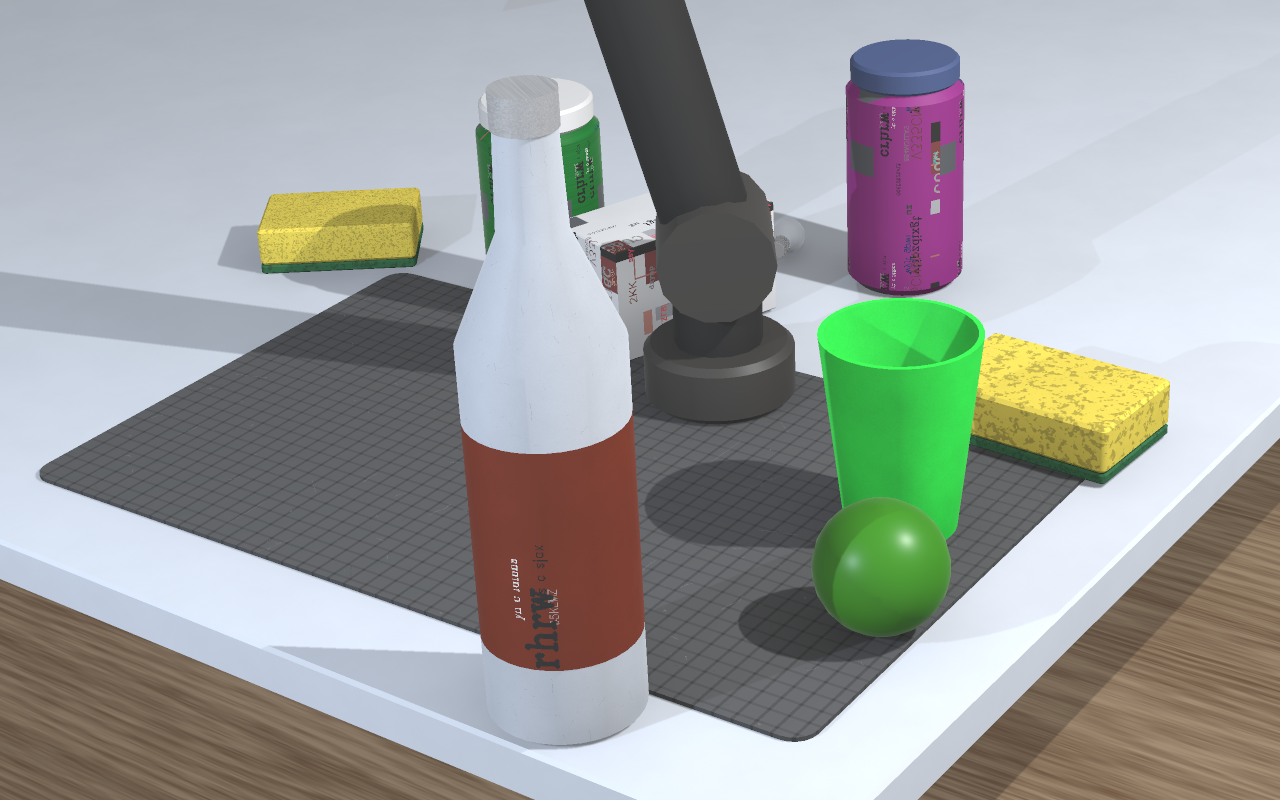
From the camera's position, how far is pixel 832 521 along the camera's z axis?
3.741 feet

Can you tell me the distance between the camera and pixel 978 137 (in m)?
1.750

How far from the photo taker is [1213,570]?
237.8 centimetres

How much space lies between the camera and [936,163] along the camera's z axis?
1467 millimetres

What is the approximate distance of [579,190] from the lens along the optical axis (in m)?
1.458

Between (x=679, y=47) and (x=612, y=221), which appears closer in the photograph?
(x=679, y=47)

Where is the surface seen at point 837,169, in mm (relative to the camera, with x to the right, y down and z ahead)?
(141, -165, 1708)

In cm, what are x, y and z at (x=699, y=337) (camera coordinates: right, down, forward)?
(3.4, -3.5, 135.5)

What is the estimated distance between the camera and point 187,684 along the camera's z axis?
228.6cm

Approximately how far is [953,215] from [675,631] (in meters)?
0.435

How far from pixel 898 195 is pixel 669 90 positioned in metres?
0.239

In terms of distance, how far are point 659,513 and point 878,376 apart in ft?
0.538

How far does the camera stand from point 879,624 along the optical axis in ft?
3.696

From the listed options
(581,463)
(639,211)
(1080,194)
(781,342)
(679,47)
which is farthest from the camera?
(1080,194)

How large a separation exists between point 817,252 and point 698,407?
0.260 metres

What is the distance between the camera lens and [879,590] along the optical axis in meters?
1.116

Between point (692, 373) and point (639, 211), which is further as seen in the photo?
point (639, 211)
